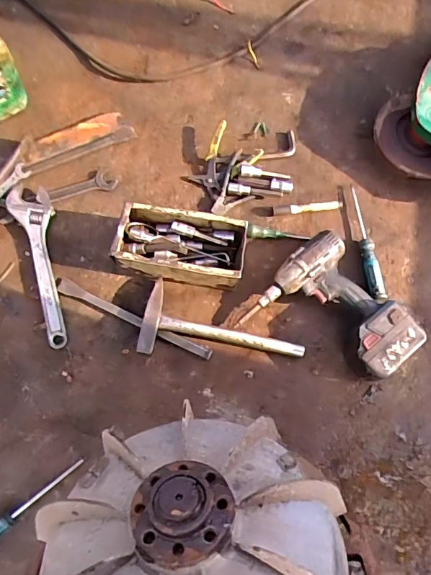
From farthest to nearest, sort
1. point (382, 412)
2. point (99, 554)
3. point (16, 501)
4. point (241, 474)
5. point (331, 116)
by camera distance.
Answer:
1. point (331, 116)
2. point (382, 412)
3. point (16, 501)
4. point (241, 474)
5. point (99, 554)

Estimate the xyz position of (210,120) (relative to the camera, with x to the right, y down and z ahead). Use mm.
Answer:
(-11, -328, 871)

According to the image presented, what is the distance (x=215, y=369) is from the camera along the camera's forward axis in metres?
0.736

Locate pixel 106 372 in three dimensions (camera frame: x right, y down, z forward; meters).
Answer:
(-0.177, 0.139, 0.721)

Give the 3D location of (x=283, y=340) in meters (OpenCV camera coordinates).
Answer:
(0.115, 0.089, 0.749)

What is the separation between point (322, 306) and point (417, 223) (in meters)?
0.247

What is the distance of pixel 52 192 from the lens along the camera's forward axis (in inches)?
31.10

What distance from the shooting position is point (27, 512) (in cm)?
65.9

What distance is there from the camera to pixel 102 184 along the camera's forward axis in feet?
2.630

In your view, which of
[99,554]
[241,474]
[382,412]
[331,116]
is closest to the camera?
[99,554]

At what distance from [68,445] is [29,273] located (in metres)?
0.292

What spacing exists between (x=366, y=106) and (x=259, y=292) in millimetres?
456

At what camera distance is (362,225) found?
809mm

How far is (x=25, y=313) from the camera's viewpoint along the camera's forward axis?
0.741 meters

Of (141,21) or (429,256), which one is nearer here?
(429,256)

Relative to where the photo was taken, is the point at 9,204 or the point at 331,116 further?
the point at 331,116

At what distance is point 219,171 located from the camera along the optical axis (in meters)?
0.827

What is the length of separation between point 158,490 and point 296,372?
43.7 cm

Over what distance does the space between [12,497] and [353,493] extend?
1.719ft

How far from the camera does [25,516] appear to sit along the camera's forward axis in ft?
2.157

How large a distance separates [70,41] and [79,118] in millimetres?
166

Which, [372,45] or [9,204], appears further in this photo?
[372,45]

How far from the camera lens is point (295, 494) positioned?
0.367 metres
